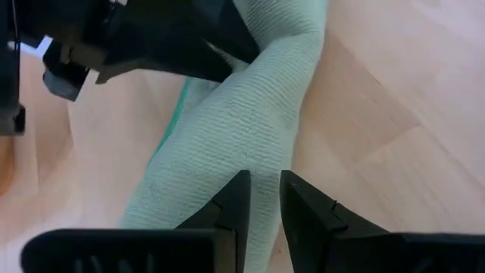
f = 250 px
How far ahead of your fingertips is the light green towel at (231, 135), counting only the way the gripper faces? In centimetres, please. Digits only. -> 1.9
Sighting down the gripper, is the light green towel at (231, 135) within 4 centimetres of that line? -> Yes
